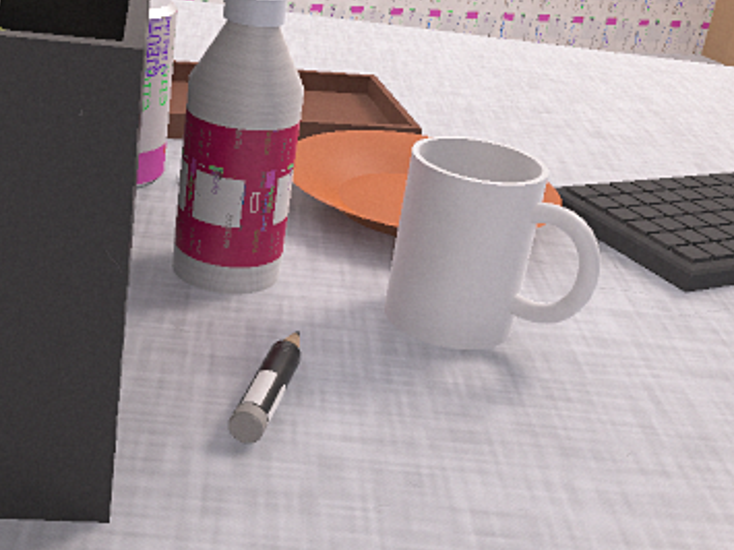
How far is the marker at (265, 389) from me, looking through this camera? Answer in millimetres.

approx. 454 millimeters

From the camera, how far is the mug at (476, 245)? Answer in millimetres.

approx. 519 millimeters

Point (406, 224) and point (158, 67): which one is nearer to the camera?

point (406, 224)

